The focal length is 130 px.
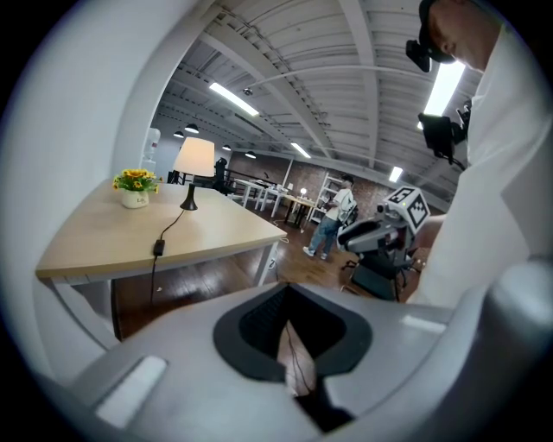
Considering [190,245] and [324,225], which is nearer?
[190,245]

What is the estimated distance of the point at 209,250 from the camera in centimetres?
40.2

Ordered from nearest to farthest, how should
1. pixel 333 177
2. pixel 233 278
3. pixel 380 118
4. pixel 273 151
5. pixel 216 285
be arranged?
pixel 216 285
pixel 233 278
pixel 380 118
pixel 333 177
pixel 273 151

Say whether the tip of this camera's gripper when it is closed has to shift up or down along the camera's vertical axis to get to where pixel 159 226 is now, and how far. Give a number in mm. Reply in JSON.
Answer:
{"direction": "up", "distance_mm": 30}

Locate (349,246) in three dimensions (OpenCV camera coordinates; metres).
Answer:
(0.136, 0.050, 0.231)

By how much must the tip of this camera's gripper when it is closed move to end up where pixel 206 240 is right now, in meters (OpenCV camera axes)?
(-0.272, 0.020, 0.330)

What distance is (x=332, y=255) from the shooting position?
280.0cm

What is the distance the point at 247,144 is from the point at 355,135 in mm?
4676

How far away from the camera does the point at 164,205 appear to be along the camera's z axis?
21.62 inches

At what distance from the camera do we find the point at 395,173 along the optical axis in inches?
112.70

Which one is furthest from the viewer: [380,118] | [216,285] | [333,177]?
[333,177]

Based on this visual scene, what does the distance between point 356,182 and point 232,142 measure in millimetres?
5825

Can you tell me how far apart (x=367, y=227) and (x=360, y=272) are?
124.5cm

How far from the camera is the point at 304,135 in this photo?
14.186ft

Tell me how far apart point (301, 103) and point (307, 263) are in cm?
343.4

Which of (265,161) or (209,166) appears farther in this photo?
(265,161)

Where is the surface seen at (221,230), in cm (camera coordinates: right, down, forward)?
(-25.2, 4.7, 54.5)

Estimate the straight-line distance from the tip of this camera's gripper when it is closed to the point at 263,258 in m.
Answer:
0.699

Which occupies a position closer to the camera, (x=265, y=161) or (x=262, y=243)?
(x=262, y=243)

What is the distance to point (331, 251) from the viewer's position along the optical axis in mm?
2980

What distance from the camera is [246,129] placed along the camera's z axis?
4.899 meters

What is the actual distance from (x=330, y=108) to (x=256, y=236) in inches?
131.77

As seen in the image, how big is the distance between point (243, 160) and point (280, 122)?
2762mm

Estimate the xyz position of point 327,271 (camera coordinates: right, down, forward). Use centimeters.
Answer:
(83.2, 87.1, 205.2)

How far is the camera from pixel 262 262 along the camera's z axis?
0.784 m

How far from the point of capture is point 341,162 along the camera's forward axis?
16.072 ft

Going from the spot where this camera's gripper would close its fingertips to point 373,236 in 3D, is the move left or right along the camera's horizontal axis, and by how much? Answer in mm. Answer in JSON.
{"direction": "right", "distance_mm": 175}
